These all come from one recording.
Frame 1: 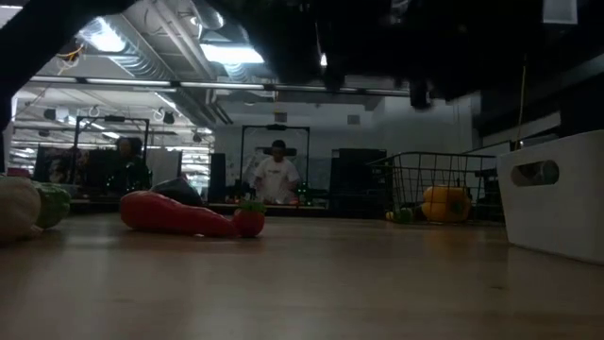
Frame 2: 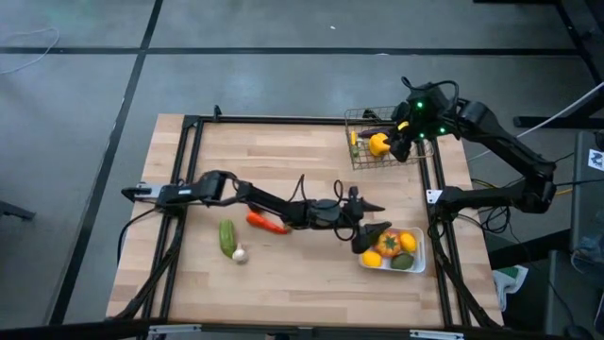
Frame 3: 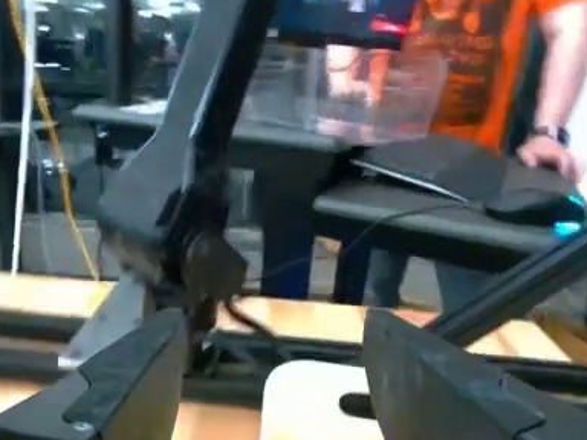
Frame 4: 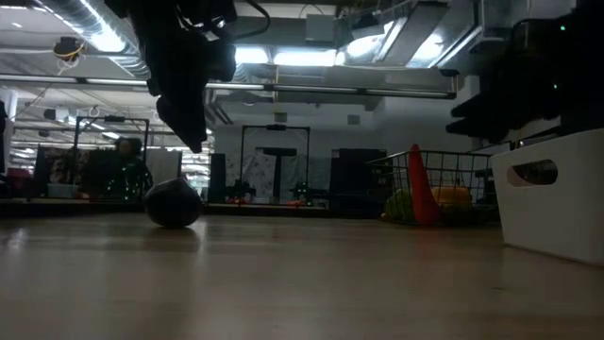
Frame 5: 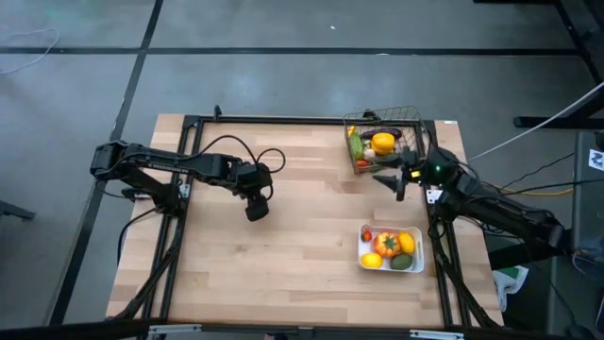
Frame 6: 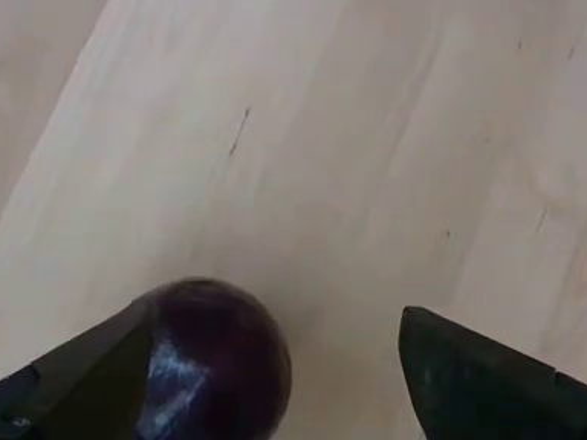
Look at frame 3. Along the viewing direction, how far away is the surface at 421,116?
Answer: The camera depth at the surface at 421,116 is 34.1 in.
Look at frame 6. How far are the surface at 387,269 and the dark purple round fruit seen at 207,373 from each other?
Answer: The surface at 387,269 and the dark purple round fruit seen at 207,373 are 3.9 in apart.
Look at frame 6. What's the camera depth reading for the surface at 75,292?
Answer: In camera coordinates, the surface at 75,292 has a depth of 7.6 in.
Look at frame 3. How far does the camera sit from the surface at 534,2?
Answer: As far as I can tell, the surface at 534,2 is 45.6 in from the camera.
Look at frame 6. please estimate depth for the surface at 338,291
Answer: The surface at 338,291 sits 8.5 in from the camera.
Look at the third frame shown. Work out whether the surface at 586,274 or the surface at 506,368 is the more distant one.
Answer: Out of the surface at 586,274 and the surface at 506,368, the one further from the camera is the surface at 506,368.
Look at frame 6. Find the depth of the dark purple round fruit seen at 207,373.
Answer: From the lens, the dark purple round fruit seen at 207,373 is about 6.0 in away.
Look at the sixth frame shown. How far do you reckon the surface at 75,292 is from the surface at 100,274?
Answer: The distance separating the surface at 75,292 and the surface at 100,274 is roughly 0.5 in.
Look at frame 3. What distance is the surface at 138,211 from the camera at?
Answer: Seen from the camera, the surface at 138,211 lies at a depth of 12.3 in.
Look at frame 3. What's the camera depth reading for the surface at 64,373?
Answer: As far as I can tell, the surface at 64,373 is 13.6 in from the camera.
